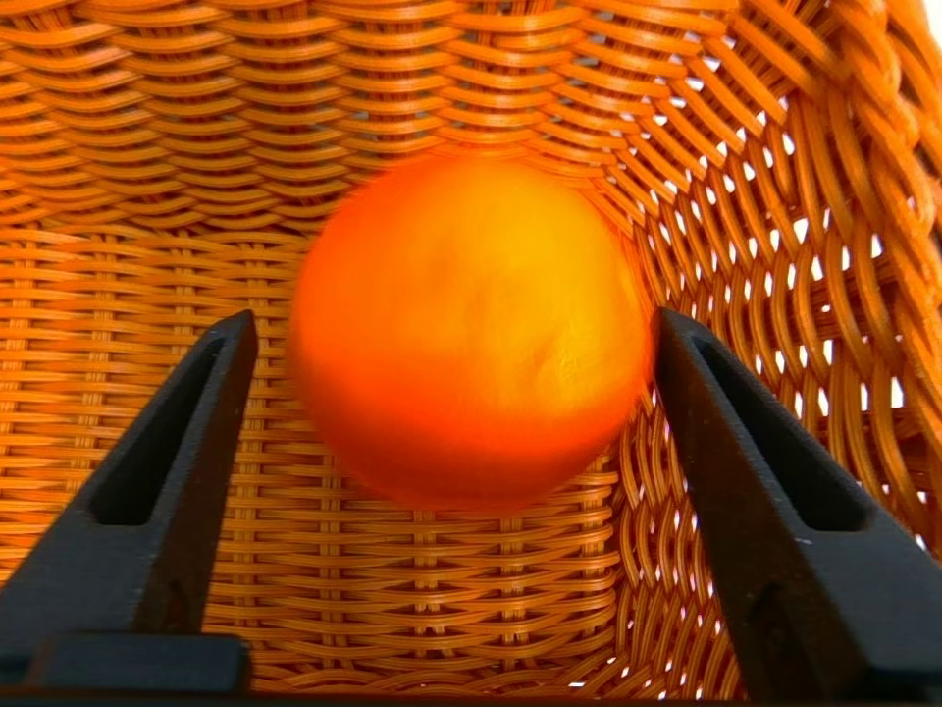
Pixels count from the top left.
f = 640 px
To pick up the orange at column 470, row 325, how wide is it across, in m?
0.071
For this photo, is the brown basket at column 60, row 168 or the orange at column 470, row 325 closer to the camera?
orange
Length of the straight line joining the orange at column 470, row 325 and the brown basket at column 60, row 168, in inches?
5.3
